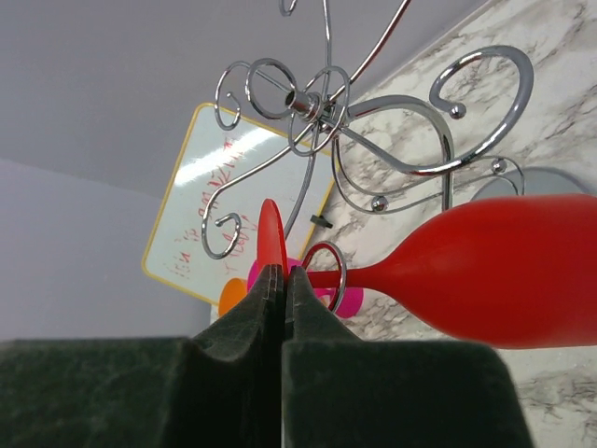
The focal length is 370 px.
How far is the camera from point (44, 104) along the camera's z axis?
66.5cm

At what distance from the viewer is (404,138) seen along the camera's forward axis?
23.12 inches

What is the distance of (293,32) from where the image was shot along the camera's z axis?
564 millimetres

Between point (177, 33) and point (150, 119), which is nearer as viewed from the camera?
point (177, 33)

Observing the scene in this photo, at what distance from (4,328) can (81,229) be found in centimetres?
25.8

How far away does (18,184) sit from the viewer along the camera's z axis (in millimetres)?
822

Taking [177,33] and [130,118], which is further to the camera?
[130,118]

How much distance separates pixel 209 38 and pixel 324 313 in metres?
0.583

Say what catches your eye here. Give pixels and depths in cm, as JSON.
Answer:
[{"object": "rack", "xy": [326, 103], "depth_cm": 21.5}, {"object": "foot disc", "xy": [271, 233], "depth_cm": 16.3}, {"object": "bowl", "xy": [504, 271], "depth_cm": 15.0}]

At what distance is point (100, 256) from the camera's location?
0.883m

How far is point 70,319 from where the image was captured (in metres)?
0.797

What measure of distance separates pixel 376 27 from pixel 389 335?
18.45 inches

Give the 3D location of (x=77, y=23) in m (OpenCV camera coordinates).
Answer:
(-0.322, -0.292, 0.519)

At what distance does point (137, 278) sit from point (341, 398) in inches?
38.95

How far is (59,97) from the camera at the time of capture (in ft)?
2.139

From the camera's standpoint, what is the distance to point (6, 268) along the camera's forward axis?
0.757 m

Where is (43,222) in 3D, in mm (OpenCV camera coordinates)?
(-592, -9, 829)

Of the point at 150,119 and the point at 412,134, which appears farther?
the point at 150,119
